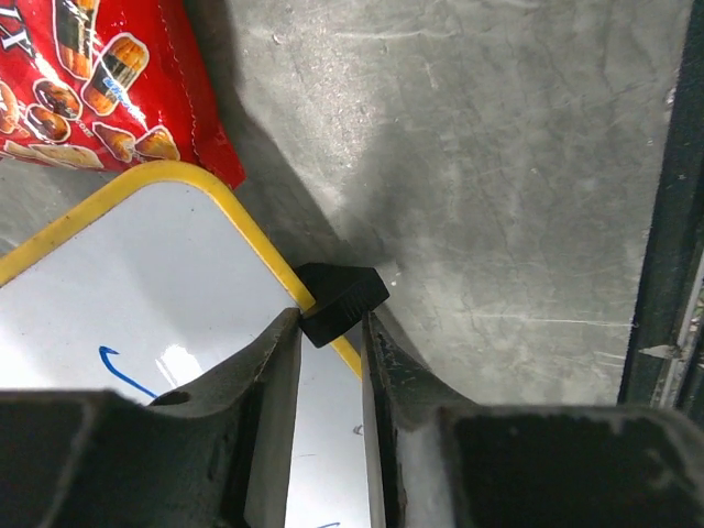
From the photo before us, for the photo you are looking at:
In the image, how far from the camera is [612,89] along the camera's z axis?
0.102m

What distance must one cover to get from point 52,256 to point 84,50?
0.053m

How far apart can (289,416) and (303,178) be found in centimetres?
7.5

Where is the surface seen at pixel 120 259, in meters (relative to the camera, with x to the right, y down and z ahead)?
(-0.066, -0.002, 0.122)

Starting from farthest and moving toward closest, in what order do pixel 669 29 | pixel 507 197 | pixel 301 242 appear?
1. pixel 301 242
2. pixel 507 197
3. pixel 669 29

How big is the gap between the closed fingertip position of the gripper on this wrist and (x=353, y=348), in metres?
0.015

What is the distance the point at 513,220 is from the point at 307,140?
0.068 meters

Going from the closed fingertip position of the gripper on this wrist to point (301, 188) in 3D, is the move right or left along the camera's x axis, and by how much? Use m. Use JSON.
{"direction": "left", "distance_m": 0.018}

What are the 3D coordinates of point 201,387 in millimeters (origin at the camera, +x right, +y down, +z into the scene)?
(-28, 22, 80)

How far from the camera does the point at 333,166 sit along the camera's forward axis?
137 mm

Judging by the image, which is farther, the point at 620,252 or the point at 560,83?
the point at 620,252

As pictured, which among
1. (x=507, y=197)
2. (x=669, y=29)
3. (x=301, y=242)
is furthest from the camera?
(x=301, y=242)

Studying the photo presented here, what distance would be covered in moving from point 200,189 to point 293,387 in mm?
61

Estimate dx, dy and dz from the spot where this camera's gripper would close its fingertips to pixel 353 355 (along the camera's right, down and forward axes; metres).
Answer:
(0.000, 0.014, 0.010)

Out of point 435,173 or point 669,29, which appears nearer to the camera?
point 669,29

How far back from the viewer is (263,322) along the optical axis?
14.2 centimetres

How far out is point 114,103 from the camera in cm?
11.2

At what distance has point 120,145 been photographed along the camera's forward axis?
12.0 centimetres

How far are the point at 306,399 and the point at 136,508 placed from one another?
4.94 inches

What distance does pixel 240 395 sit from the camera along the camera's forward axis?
0.075 metres

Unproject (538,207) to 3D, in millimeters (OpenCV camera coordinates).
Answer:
(56, -18, 127)

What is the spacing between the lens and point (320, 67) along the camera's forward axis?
11.8cm

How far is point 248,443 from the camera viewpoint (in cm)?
6.9

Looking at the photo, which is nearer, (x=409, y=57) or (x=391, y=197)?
(x=409, y=57)

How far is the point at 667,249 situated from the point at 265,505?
12.9 centimetres

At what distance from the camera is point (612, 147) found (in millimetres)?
111

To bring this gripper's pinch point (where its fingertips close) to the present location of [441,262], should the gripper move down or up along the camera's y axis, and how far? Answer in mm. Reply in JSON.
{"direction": "up", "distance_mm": 20}
